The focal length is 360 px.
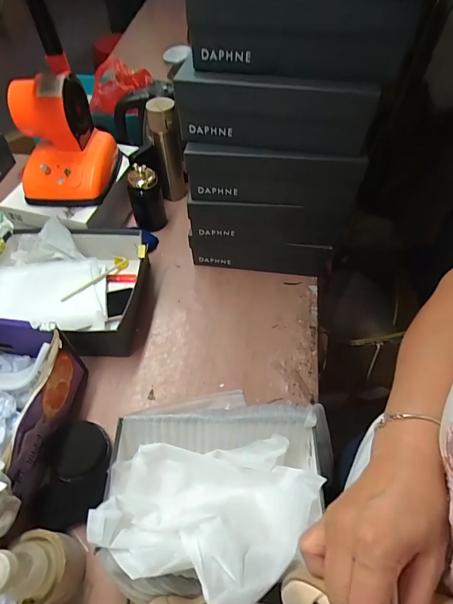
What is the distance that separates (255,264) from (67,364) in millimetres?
434

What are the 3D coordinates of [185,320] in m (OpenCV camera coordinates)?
(-0.087, 0.040, 0.751)

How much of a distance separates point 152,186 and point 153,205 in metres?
0.07

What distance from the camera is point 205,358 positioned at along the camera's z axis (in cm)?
69.3

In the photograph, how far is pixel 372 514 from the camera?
235 millimetres

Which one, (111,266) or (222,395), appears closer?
(222,395)

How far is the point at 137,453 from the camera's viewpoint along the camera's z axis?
1.752 feet

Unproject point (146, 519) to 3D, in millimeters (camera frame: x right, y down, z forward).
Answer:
(-107, 291, 471)

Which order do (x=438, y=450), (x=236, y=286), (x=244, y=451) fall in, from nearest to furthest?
(x=438, y=450) < (x=244, y=451) < (x=236, y=286)

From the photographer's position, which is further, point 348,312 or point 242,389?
point 348,312

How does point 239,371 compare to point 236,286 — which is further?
point 236,286

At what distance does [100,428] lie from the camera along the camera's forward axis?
0.60 meters

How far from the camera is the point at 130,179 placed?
79.2cm

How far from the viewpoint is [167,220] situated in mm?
926

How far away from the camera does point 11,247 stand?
792mm

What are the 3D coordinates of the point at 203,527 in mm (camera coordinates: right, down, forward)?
(-29, 281, 440)

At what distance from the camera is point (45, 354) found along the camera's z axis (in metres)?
0.56

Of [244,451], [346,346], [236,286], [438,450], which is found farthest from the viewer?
[346,346]

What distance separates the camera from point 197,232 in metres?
0.73

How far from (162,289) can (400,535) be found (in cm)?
66.3

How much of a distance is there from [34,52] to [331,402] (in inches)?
48.67

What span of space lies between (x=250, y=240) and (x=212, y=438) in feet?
1.29

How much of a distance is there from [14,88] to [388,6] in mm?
655
